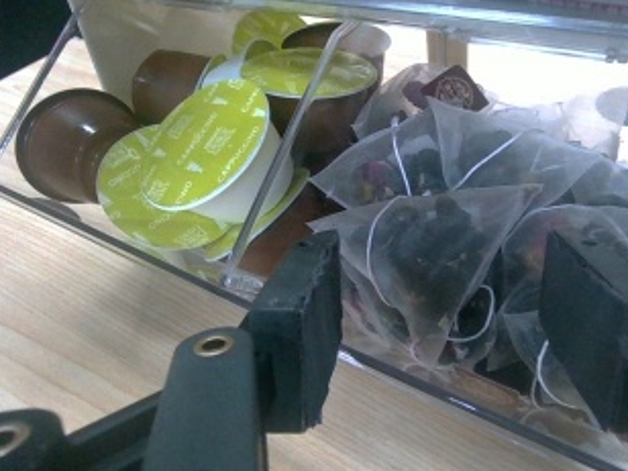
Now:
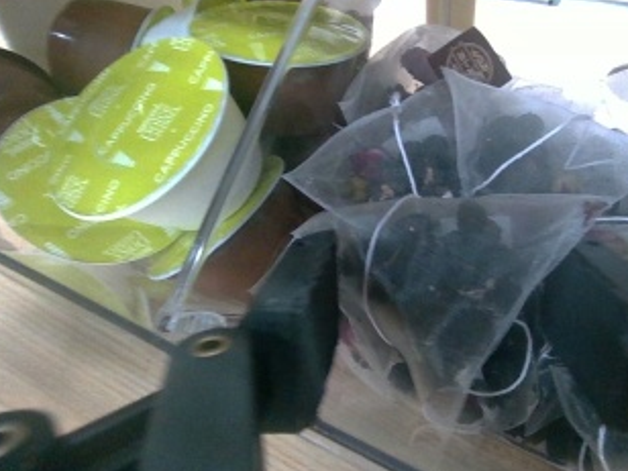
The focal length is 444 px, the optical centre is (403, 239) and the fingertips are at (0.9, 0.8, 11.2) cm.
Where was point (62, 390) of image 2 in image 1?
[132, 359]
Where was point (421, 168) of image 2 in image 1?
[415, 174]
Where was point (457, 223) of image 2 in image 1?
[436, 213]
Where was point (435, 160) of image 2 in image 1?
[426, 167]
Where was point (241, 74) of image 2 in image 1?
[279, 105]
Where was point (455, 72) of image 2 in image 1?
[438, 100]
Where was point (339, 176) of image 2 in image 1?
[352, 181]
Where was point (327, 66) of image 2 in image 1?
[342, 97]
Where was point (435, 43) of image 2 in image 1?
[428, 78]
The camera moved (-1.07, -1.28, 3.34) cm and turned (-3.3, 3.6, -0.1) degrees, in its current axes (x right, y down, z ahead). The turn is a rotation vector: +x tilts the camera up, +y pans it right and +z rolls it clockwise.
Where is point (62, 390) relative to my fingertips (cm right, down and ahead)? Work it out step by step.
Same point in image 1: (132, 359)
Lens distortion: small
Without the rotation = (132, 359) rotated by (3.3, -3.6, 0.1) degrees = (96, 336)
Shift in y = 336 - 390 = -54 px
Pixels from centre = 336 - 239 = 97 px
Depth = (focal length * move down - pixels from centre * move ahead) / shift = (444 * (-1.28) - 97 * 3.34) / (-54) = (-568.32 - 323.98) / (-54) = -892.3 / (-54) = 16.5 cm
Right of the camera: about -12.8 cm
Down from the camera: about 5.7 cm
From the fingertips = (right, down, depth) - fingertips = (-12.8, 5.7, 16.5) - (0.9, 0.8, 11.2) = (-13.7, 4.9, 5.3) cm
Would closing now pinch that exact spot? no
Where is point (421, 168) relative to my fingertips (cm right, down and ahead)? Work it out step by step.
Same point in image 1: (415, 174)
Lens distortion: small
Without the rotation = (415, 174) rotated by (3.3, -3.6, 0.1) degrees = (387, 148)
Shift in x = 387 - 421 = -34 px
Pixels from centre = 387 - 403 = -16 px
Depth = (focal length * move right - pixels from centre * move ahead) / shift = (444 * (-1.07) - (-16) * 3.34) / (-34) = (-475.08 - (-53.44)) / (-34) = -421.64 / (-34) = 12.4 cm
Right of the camera = (x - centre x) * depth / focal length = (421 - 403) * 12.4 / 444 = 0.5 cm
Down from the camera = (y - centre y) * depth / focal length = (168 - 239) * 12.4 / 444 = -2.0 cm
From the fingertips = (right, down, depth) - fingertips = (0.5, -2.0, 12.4) - (0.9, 0.8, 11.2) = (-0.4, -2.8, 1.2) cm
Would closing now pinch that exact spot? no
